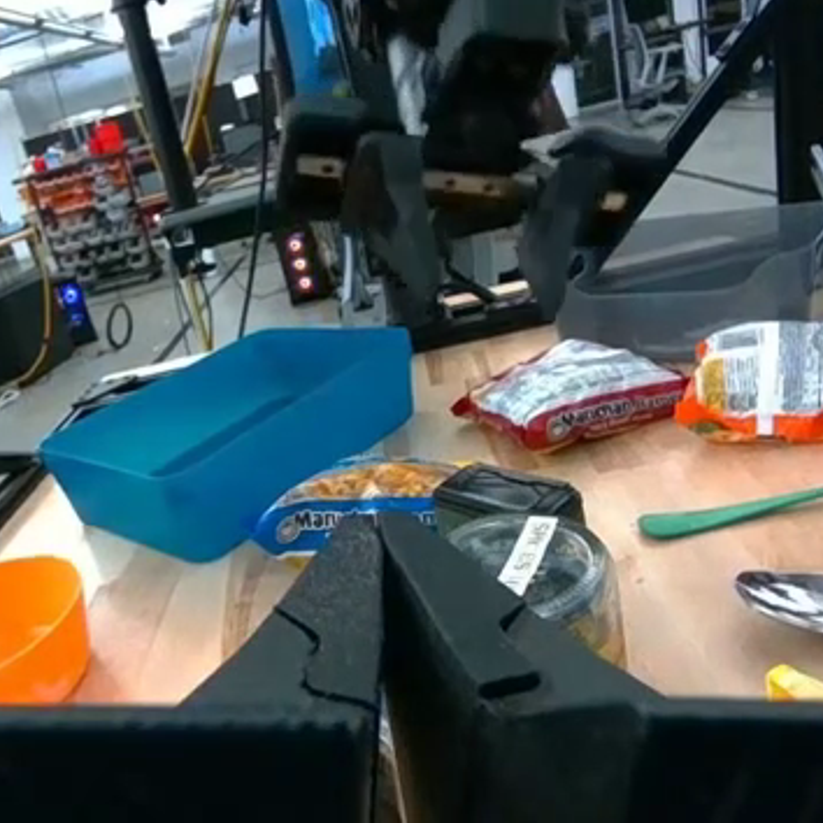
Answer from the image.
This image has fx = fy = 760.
Would pushing the packet at (789, 384) to the left, as seen from the camera, move it toward the jar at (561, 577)?
=> yes
If the jar drifted to the right in the image, would it gain clearance from the packet at (789, 384)?
=> no
If a point cloud filter discards everything beyond a cutoff distance, which of the jar or the packet at (789, 384) could survive while the other is cut?
=> the jar
